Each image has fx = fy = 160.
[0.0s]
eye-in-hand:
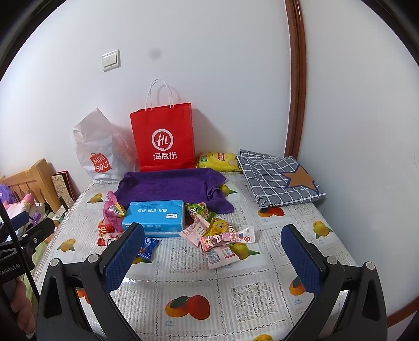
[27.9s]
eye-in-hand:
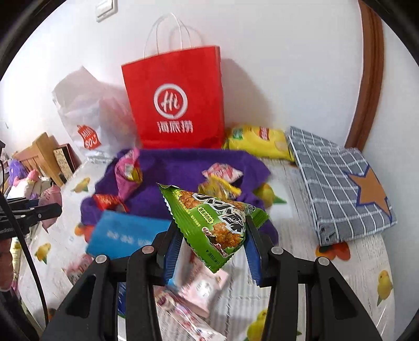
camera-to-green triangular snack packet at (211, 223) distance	0.099 meters
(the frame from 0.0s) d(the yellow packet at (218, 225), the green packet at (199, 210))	0.071 meters
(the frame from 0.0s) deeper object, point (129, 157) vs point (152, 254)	point (129, 157)
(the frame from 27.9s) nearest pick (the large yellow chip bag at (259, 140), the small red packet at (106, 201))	the small red packet
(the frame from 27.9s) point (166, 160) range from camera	0.399 meters
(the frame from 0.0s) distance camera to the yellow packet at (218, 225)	0.358 meters
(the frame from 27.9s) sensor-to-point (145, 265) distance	0.063 meters
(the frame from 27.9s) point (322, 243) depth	0.201 meters
